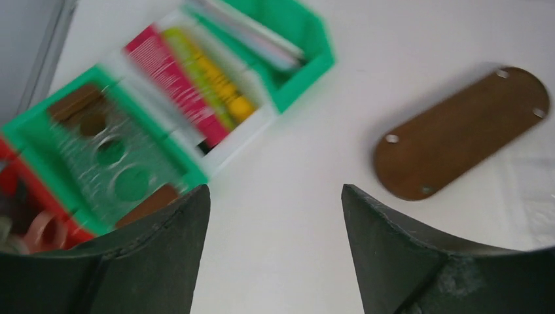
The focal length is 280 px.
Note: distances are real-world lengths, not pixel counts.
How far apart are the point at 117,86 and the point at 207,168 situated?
0.136 meters

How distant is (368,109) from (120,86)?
32.8 centimetres

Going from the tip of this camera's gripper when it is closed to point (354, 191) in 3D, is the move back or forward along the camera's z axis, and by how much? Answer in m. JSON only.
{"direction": "back", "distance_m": 0.019}

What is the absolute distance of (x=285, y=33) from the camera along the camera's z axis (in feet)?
1.362

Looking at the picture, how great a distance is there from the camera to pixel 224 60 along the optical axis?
0.343 meters

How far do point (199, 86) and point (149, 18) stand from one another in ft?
0.646

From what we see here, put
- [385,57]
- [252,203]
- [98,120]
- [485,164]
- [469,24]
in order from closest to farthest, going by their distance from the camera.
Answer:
1. [98,120]
2. [252,203]
3. [485,164]
4. [385,57]
5. [469,24]

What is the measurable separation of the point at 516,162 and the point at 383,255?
44.5 cm

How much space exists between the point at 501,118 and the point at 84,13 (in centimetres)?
64.6

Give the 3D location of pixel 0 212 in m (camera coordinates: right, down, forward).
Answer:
(-0.260, 0.051, 0.261)

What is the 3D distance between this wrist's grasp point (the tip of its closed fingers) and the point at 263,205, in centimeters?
21.9

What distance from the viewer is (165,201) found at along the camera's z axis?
24.0 centimetres

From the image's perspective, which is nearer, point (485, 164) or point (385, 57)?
point (485, 164)

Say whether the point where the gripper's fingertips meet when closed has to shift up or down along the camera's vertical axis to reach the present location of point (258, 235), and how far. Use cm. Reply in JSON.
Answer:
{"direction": "down", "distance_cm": 7.9}

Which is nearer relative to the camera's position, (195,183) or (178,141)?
(178,141)

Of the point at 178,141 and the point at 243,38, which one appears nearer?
the point at 178,141

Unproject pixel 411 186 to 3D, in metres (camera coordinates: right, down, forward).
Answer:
(0.170, 0.036, 0.357)

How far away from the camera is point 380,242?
95mm

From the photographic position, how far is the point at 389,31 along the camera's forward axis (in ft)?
1.522

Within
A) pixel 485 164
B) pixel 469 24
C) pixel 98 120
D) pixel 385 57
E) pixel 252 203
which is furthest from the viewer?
pixel 469 24

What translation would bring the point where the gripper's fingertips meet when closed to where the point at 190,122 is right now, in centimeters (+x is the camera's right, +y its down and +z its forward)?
(-10.0, -5.9, 17.5)

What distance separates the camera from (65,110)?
11.91 inches

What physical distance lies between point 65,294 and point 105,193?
0.240 metres

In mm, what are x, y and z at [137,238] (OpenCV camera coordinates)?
(-40, 23, 80)

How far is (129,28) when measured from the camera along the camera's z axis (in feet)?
1.419

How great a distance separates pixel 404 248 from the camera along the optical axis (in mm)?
76

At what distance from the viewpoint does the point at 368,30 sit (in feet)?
1.512
